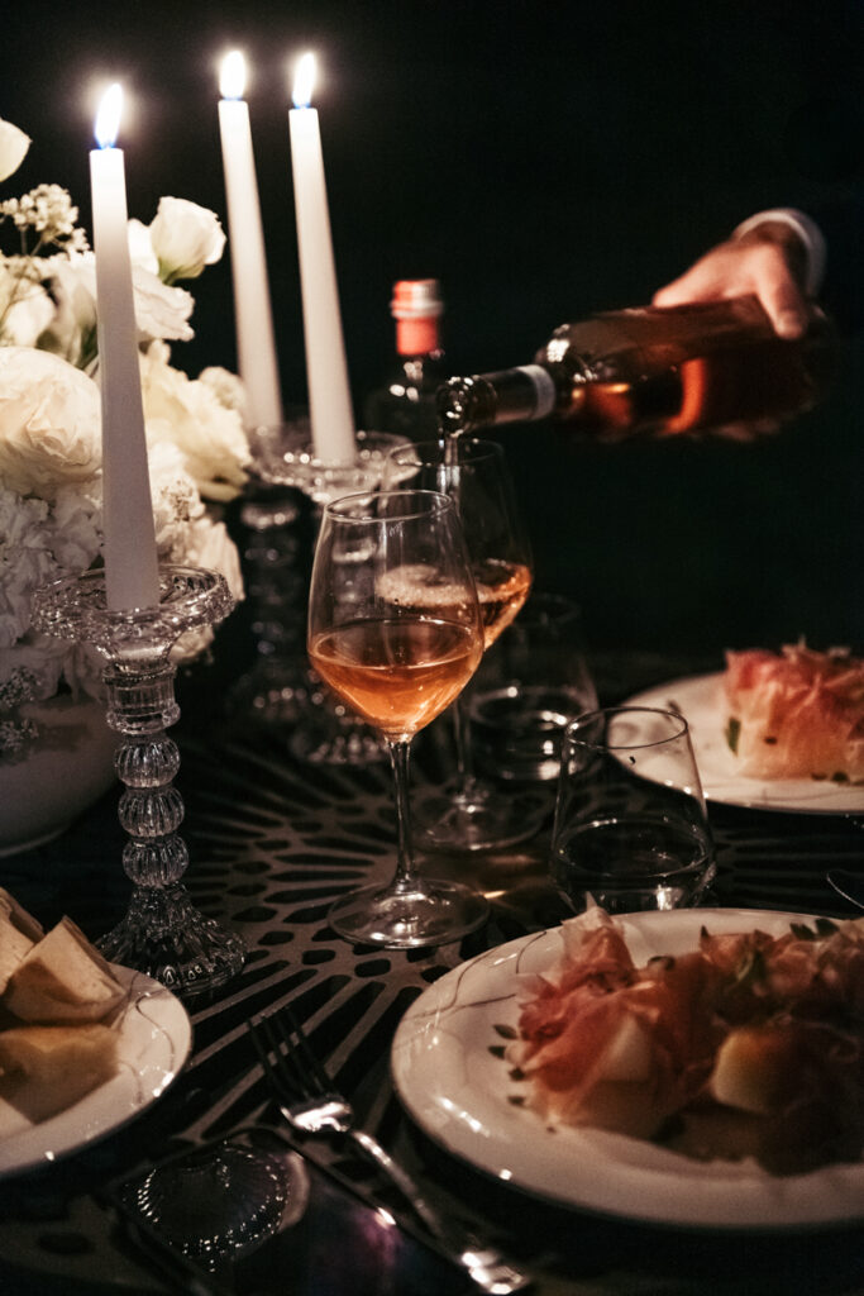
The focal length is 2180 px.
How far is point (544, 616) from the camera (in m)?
1.297
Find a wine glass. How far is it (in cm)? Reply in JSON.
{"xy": [396, 672], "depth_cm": 102.7}
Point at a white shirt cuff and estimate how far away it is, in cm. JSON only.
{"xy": [805, 236], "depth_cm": 157.6}
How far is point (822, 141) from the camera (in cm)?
164.5
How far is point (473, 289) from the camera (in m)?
1.842
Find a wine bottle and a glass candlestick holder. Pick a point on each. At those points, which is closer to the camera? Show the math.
Wine bottle: at (652, 375), depth ~ 131.7 cm
Glass candlestick holder: at (149, 767), depth ~ 104.7 cm
Compare the depths: 104.7 < 131.7
Closer: glass candlestick holder
